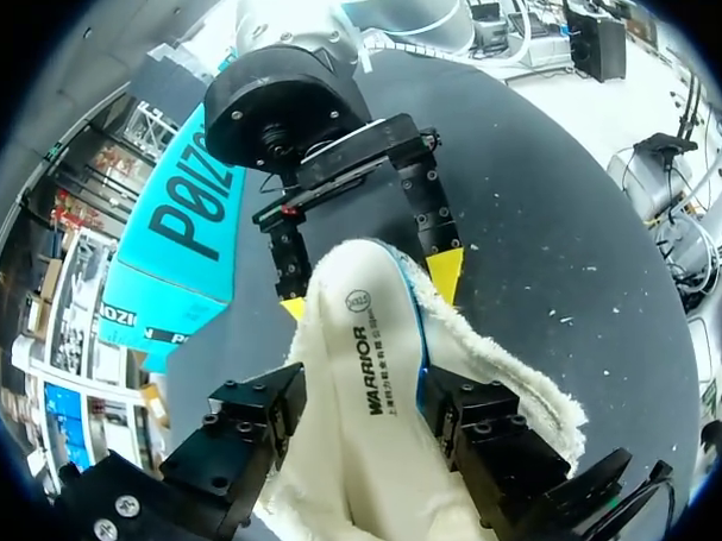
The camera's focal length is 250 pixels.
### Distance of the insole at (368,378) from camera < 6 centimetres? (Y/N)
N

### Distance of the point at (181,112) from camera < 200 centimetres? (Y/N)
Y

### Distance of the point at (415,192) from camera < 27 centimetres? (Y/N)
Y

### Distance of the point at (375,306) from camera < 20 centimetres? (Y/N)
Y

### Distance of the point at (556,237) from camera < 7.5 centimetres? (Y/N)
N

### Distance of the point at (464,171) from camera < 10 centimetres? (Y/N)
N

